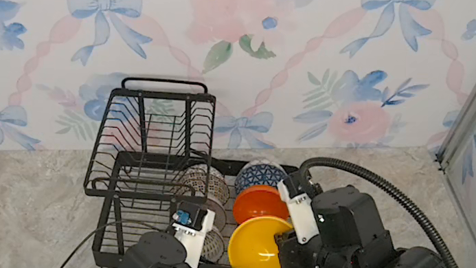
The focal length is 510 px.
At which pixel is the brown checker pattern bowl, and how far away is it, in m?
(211, 183), 1.113 m
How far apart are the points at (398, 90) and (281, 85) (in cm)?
26.2
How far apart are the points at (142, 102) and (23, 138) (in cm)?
36.0
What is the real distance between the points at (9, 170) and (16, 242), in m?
0.21
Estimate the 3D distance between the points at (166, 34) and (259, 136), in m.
0.35
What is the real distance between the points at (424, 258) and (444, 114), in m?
0.78
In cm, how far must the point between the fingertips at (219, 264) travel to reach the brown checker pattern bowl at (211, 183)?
38.3
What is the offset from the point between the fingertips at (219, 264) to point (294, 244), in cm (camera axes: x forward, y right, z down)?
-7.2, 9.3, -3.3
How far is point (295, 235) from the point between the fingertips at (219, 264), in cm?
12.7
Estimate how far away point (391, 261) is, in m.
0.57
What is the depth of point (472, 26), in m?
1.01
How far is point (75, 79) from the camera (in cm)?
110.4
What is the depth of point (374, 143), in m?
1.26
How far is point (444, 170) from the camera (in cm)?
126.7
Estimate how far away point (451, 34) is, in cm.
103.0
